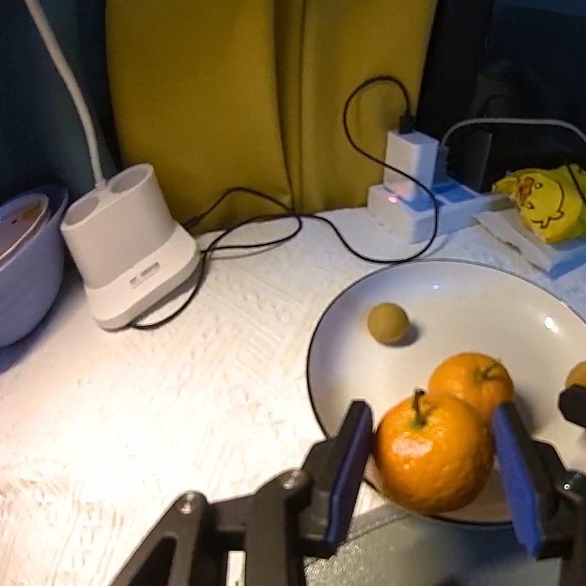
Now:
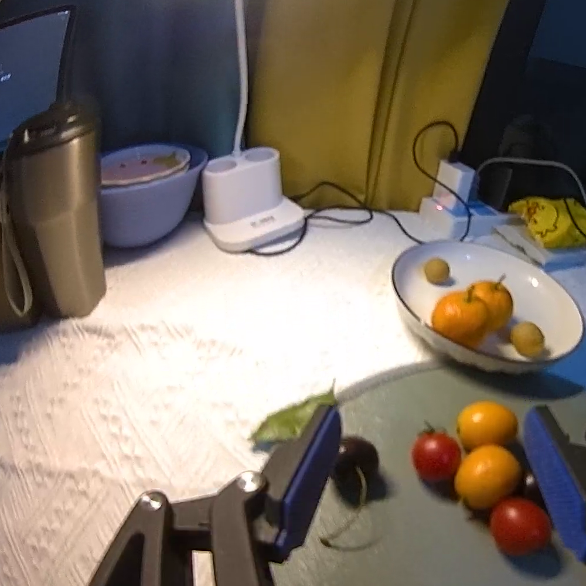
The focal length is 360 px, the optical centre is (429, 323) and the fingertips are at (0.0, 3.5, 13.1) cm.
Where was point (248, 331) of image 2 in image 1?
[126, 481]
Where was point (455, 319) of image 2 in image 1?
[417, 466]
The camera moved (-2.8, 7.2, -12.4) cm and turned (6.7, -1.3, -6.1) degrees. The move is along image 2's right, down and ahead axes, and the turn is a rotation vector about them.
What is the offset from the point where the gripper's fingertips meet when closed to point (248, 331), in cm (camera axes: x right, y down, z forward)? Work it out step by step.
Same point in image 1: (126, 481)
Lens distortion: too large to triangulate
Depth by eye ≈ 24.1 cm
Right of the camera ≈ -13.4 cm
Down from the camera ≈ 0.6 cm
Offset = (right, down, depth) - fingertips = (-13.4, 0.6, 24.1) - (0.0, 3.5, 13.1) = (-13.4, -2.9, 11.0) cm
Is that point where the fingertips would close? no
